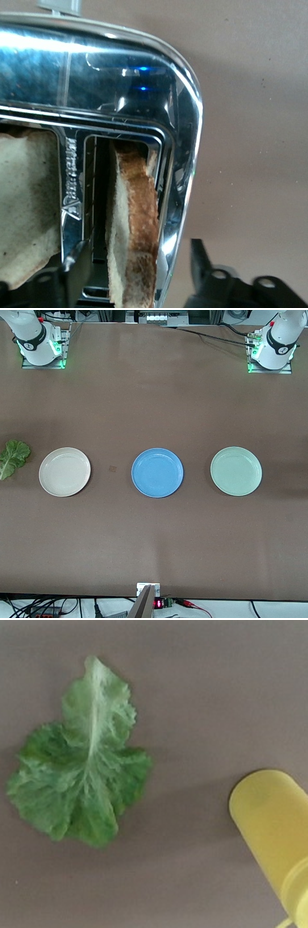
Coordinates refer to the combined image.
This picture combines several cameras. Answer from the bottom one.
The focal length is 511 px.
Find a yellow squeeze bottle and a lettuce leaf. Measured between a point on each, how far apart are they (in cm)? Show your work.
Yellow squeeze bottle: pixel (307, 853), depth ≈ 34.0 cm
Lettuce leaf: pixel (83, 760), depth ≈ 43.8 cm
Offset across the image ≈ 16.6 cm
Depth offset = 43.8 - 34.0 = 9.8 cm
Total distance = √(offset across the image² + depth offset²) = √(16.6² + 9.8²) = 19.3 cm
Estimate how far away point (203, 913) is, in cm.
53.1
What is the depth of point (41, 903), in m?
0.522
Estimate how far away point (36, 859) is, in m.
0.500
